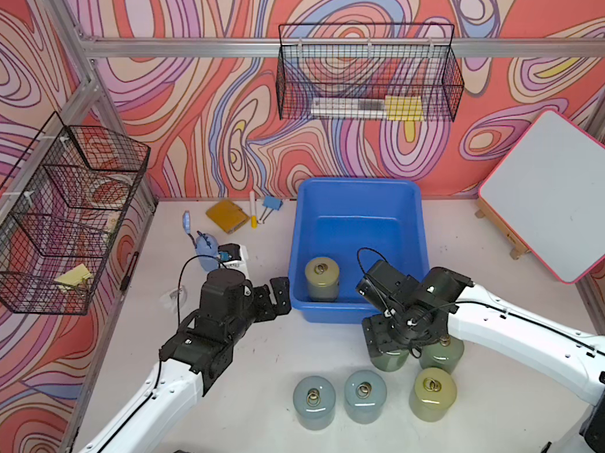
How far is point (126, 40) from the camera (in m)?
0.901
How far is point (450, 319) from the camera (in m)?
0.529
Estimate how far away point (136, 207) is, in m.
1.206
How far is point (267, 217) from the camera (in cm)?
118.0
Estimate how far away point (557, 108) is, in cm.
105.3
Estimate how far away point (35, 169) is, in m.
0.748
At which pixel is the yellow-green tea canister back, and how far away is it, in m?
(434, 392), 0.786 m
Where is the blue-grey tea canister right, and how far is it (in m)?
(365, 390), 0.782 m
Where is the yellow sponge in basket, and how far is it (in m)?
(77, 274), 0.728 m
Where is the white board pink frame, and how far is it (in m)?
(572, 208), 0.973 m
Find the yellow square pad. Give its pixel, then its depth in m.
(227, 214), 1.178 m
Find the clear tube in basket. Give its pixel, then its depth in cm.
(370, 106), 82.6 cm
